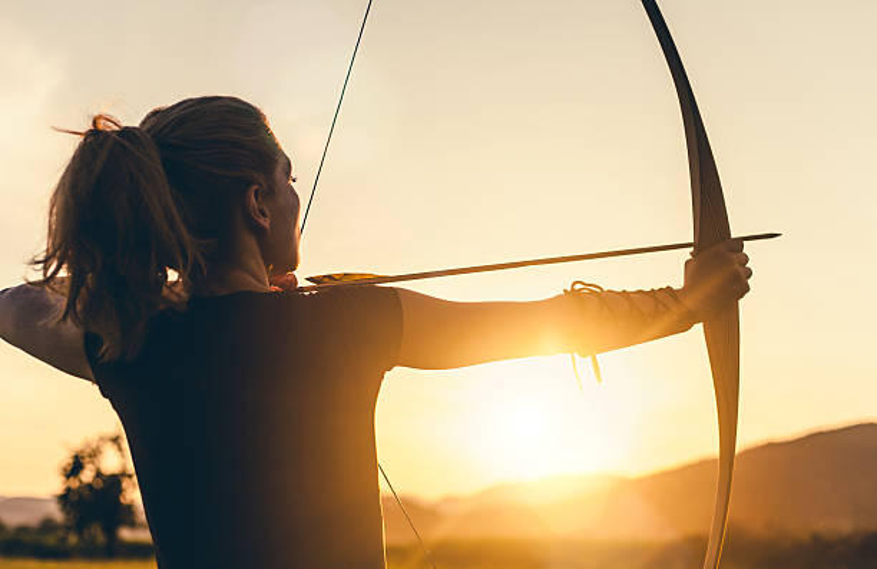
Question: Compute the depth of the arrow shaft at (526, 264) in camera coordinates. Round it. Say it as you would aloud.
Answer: One hundred sixty centimetres

